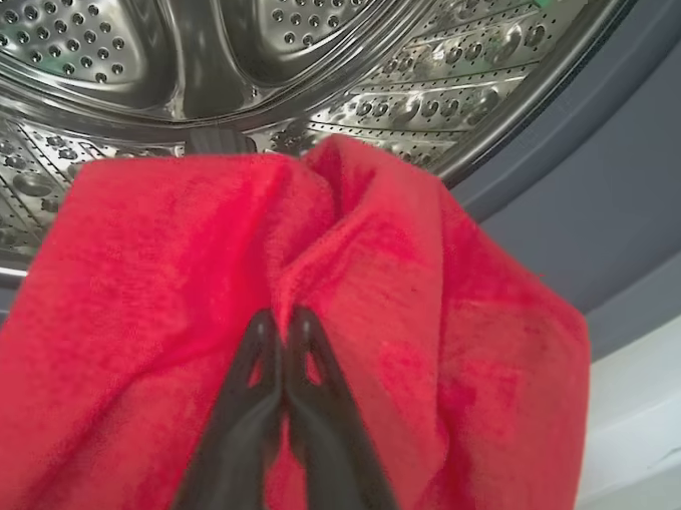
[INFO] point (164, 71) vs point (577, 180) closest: point (577, 180)
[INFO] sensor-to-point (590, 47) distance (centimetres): 15.4
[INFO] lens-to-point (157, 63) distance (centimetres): 38.9
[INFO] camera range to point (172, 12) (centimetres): 36.5
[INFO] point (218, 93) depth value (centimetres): 41.6
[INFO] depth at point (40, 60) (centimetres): 36.1
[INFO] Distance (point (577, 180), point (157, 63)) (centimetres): 35.2
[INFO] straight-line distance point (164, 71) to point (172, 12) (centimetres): 4.9
